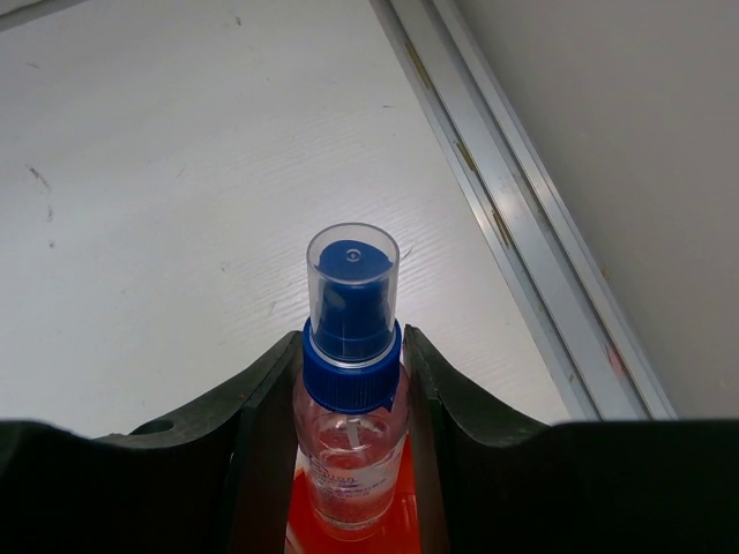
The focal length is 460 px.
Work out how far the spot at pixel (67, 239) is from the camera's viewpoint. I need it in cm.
approx. 29.8 centimetres
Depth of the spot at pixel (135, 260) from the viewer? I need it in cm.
approx. 29.4 centimetres
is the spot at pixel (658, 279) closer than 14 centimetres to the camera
no
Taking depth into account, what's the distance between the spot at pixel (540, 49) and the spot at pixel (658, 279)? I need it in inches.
approx. 6.6 inches
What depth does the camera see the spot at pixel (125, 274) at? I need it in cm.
approx. 29.3 centimetres
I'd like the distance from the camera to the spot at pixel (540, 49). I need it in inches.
approx. 11.8 inches
